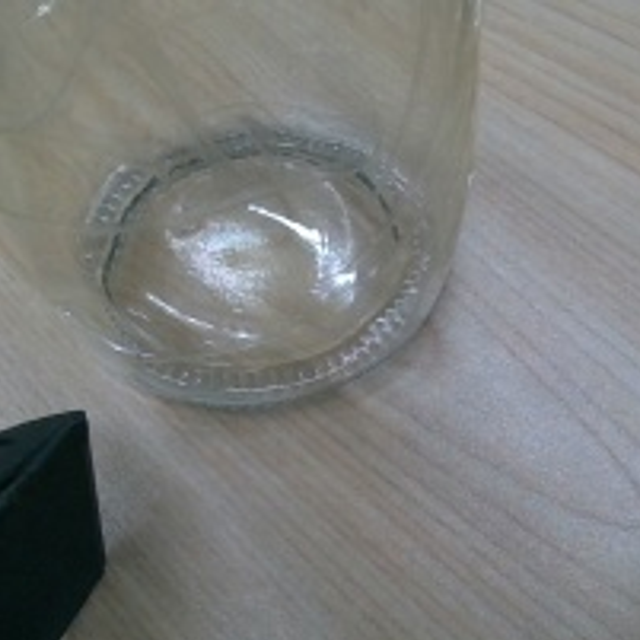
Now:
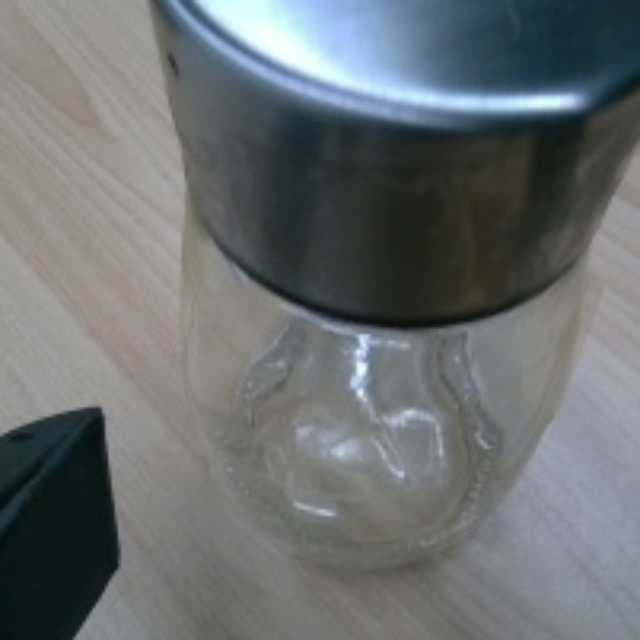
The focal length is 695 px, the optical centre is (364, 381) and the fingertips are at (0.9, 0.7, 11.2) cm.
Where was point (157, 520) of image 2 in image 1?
out of view
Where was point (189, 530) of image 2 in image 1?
[31, 379]
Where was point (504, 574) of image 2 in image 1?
[444, 406]
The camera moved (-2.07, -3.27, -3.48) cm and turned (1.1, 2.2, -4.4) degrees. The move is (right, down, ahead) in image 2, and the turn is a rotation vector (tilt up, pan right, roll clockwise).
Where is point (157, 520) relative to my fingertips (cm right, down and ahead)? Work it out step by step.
Same point in image 1: out of view, so can't triangulate
Depth by eye ≈ 14.1 cm
Right of the camera = (x − centre x) × depth ÷ focal length = (157 − 364) × 14.1 ÷ 695 = -4.2 cm
Down from the camera = (y − centre y) × depth ÷ focal length = (520 − 381) × 14.1 ÷ 695 = 2.8 cm
Offset = (right, down, depth) − fingertips = (-4.2, 2.8, 14.1) − (0.9, 0.7, 11.2) = (-5.1, 2.1, 2.9) cm
Between the fingers? no
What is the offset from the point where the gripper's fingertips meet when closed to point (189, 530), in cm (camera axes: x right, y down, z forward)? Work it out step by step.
Same point in image 1: (31, 379)
Lens distortion: small
With the camera's turn undone = (31, 379) rotated by (-1.1, -2.2, 4.4) degrees = (-2, 365)
Parallax in x = -2 − 189 = -191 px
Pixels from centre = -2 − 364 = -366 px
Depth = (focal length × move right − pixels from centre × move ahead) ÷ parallax = (695 × (-2.07) − (-366) × (-3.48)) ÷ (-191) = (-1438.65 − 1273.68) ÷ (-191) = -2712.33 ÷ (-191) = 14.2 cm
Right of the camera = (x − centre x) × depth ÷ focal length = (189 − 364) × 14.2 ÷ 695 = -3.6 cm
Down from the camera = (y − centre y) × depth ÷ focal length = (530 − 381) × 14.2 ÷ 695 = 3.0 cm
Offset = (right, down, depth) − fingertips = (-3.6, 3.0, 14.2) − (0.9, 0.7, 11.2) = (-4.5, 2.3, 3.0) cm
Between the fingers? no
